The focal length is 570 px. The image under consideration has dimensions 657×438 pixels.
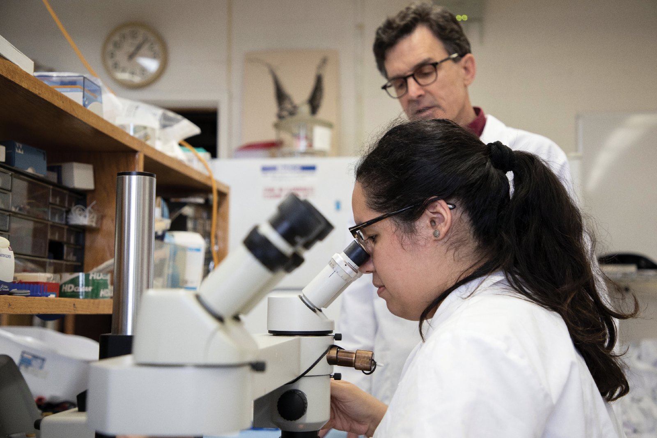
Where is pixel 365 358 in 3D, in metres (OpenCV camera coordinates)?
(0.06, 0.21, 0.88)

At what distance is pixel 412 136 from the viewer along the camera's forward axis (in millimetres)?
948

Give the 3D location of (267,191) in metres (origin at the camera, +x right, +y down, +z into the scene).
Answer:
(-0.28, -0.13, 2.62)

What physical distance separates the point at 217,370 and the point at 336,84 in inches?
131

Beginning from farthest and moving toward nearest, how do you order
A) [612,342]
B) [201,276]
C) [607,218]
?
[607,218] → [201,276] → [612,342]

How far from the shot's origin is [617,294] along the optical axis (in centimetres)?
120

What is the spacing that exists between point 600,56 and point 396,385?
290 cm

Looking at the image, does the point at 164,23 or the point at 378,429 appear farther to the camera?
the point at 164,23

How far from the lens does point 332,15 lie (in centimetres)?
373

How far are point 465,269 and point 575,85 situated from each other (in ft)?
10.3

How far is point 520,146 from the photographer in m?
1.55

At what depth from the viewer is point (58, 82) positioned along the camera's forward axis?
1.16m

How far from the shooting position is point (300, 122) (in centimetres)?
315

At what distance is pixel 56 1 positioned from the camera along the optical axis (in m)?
3.75

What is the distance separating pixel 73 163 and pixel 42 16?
10.0 ft

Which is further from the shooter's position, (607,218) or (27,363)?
(607,218)

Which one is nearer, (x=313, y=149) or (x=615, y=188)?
(x=313, y=149)

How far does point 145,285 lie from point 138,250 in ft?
0.17

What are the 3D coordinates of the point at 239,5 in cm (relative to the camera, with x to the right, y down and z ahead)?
(-58, -140, 377)

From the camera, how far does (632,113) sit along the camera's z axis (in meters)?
3.58

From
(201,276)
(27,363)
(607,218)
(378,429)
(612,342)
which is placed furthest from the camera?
(607,218)

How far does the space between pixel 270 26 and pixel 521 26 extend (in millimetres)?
1603

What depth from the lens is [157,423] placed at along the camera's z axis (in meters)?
0.47
